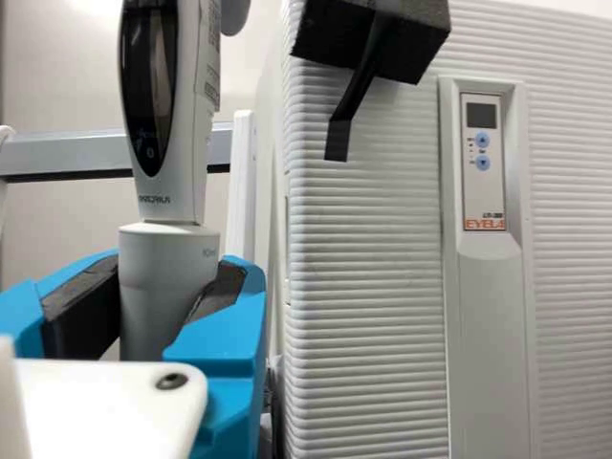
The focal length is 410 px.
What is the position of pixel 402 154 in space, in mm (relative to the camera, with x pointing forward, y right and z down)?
(353, 82, -64)

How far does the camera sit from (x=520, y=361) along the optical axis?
0.36 meters

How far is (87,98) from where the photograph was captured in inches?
43.41

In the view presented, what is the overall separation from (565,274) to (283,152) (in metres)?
0.28

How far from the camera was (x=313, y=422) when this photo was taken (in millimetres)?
331

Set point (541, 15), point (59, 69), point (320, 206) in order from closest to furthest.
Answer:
point (320, 206) → point (541, 15) → point (59, 69)

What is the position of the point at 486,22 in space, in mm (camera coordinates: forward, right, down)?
(384, 164, -189)

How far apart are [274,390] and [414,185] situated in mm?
239

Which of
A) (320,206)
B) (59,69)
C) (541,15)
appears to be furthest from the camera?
(59,69)

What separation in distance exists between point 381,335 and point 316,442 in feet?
0.32

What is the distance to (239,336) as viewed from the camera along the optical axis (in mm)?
82

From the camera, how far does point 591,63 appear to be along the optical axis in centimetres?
40.6

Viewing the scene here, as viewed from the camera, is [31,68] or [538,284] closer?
[538,284]

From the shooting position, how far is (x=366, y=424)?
0.34 m

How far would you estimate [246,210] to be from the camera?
0.39 metres

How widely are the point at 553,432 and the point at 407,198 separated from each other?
0.24 m

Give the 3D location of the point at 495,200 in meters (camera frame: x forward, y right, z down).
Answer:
(0.369, 0.167, -0.026)

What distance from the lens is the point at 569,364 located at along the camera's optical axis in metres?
0.38

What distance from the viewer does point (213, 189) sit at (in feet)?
3.61

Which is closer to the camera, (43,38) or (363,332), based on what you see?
(363,332)

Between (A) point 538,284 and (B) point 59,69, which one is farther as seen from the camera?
(B) point 59,69

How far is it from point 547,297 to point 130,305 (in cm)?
37.5

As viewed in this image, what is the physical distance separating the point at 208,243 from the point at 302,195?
0.23 m
